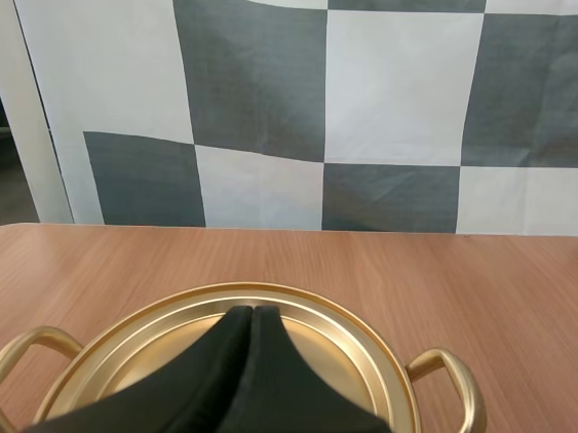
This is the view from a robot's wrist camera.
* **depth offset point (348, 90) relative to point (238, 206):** -6.9cm
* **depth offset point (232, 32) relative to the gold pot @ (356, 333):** 18.3cm
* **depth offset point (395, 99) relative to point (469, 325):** 9.7cm
